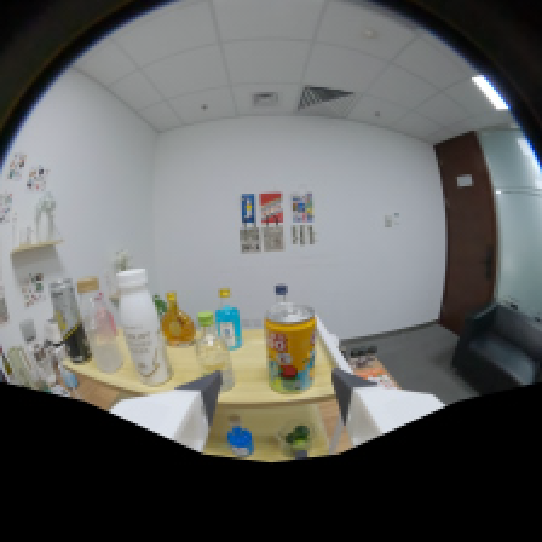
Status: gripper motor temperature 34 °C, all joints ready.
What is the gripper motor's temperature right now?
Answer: The gripper motor is at 34 °C.
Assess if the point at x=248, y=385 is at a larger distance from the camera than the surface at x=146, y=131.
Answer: No
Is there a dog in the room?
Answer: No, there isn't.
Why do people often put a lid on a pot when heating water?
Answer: A lid keeps the heat in, so the water boils faster.
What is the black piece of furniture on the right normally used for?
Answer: Sitting on.
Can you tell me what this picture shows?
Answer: A wide-angle view of a white-walled room, with a gripper reaching toward a pale wooden surface holding several bottles and a colourful can.
